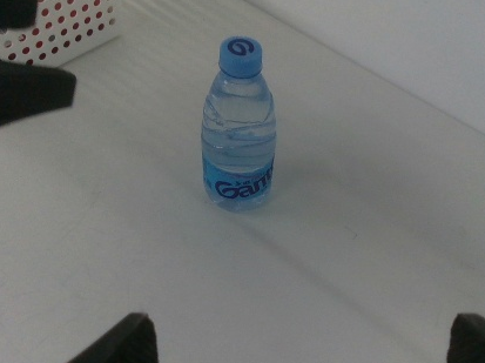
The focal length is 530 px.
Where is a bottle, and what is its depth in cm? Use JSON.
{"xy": [240, 129], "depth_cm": 42.2}
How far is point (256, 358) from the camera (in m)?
0.423
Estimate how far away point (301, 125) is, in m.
0.591
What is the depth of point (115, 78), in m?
0.611
